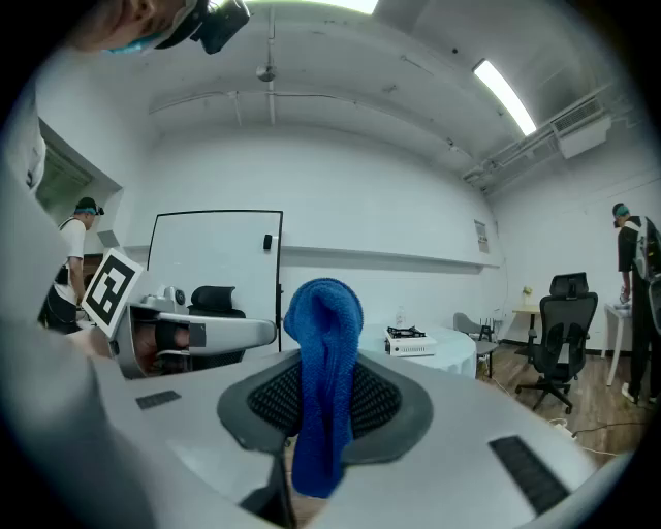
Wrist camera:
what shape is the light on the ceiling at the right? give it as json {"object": "ceiling light", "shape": "long rectangle"}
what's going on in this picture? a gripper is holding up a folded blue cloth in a white-walled room with a whiteboard, office chairs, tables and a few people around.
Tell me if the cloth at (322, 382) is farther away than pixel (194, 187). no
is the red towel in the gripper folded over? it's folded over, but it's blue, not red
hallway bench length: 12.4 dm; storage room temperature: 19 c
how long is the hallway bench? 12.4 dm
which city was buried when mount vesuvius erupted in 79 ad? pompeii was buried, along with nearby towns like herculaneum.
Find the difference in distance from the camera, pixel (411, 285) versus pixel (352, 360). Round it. ~5 feet
